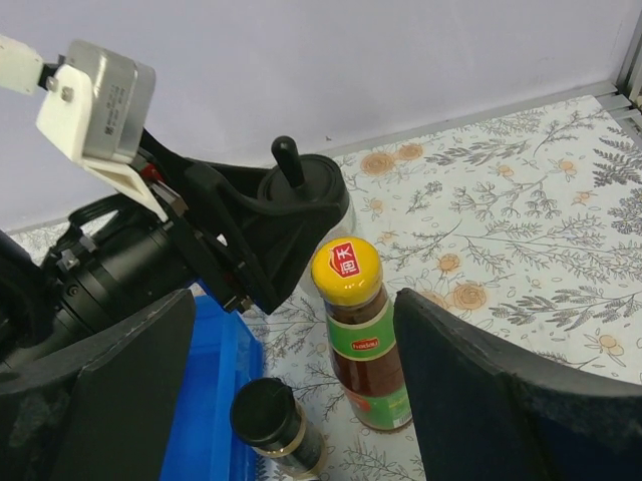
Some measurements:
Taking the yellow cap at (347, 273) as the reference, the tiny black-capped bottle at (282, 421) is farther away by 4.8 centimetres.
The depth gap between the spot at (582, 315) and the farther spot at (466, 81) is 17.1 centimetres.
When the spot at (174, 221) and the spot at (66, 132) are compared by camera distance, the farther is the spot at (174, 221).
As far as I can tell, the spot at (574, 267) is 38.6 centimetres from the camera.
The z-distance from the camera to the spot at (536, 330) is 35.8 centimetres.
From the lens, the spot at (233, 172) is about 30.0 centimetres away.
